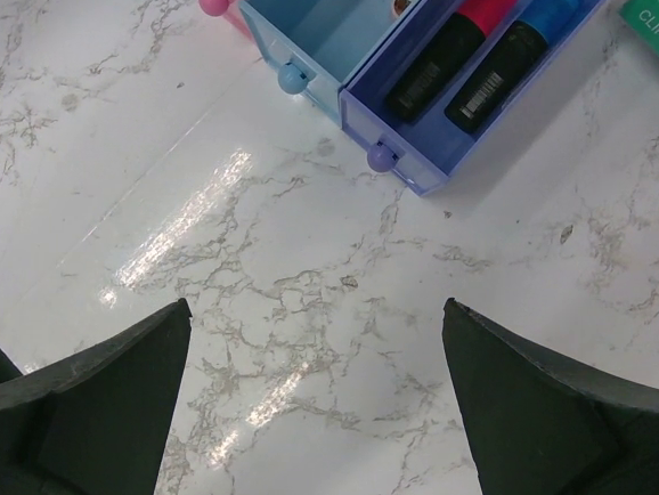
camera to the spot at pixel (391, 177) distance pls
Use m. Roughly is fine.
0.31 metres
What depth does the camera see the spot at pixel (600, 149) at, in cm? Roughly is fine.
30 centimetres
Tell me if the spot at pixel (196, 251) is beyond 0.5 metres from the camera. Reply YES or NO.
NO
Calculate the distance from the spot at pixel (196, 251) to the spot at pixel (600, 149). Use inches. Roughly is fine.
11 inches
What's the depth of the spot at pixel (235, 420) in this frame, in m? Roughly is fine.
0.32 metres
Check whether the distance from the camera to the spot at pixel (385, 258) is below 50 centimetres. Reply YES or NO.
YES
